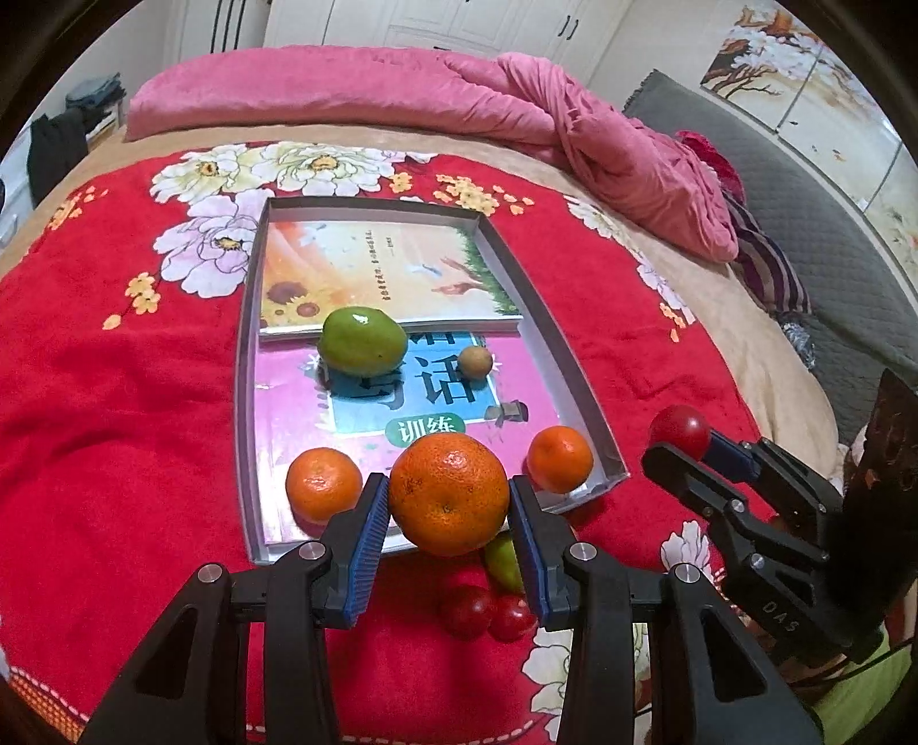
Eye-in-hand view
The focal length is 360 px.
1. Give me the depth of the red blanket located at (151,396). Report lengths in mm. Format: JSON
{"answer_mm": 165}
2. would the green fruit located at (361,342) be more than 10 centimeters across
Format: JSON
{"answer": false}
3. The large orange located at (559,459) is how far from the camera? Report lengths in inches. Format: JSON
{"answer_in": 8}
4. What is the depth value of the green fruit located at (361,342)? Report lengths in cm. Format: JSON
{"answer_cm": 20}
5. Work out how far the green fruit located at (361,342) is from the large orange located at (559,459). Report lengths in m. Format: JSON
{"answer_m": 0.13}
